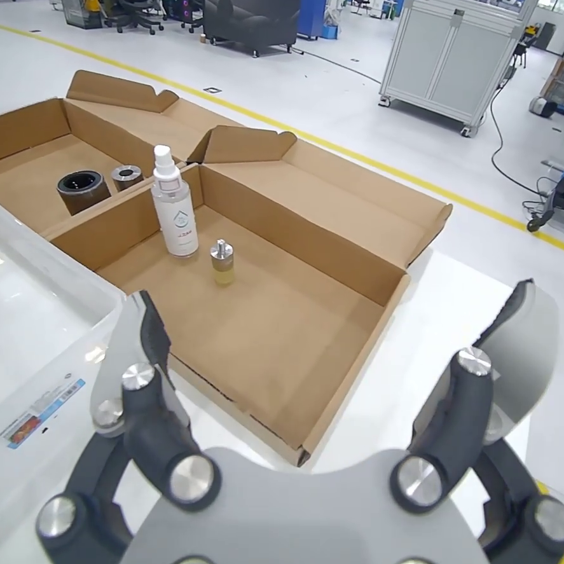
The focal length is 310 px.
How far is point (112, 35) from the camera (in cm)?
329.3
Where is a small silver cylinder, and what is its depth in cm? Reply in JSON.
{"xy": [126, 177], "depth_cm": 41.0}
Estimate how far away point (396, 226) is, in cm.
47.5
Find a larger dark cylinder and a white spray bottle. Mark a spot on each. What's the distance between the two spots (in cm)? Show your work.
Larger dark cylinder: at (79, 191), depth: about 35.0 cm
White spray bottle: at (173, 208), depth: about 34.1 cm
Gap across the image: about 12.1 cm
Depth gap = 35.0 - 34.1 = 0.9 cm
Total distance = sqrt(gap across the image^2 + depth gap^2) = sqrt(12.1^2 + 0.9^2) = 12.1 cm
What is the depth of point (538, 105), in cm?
354.9
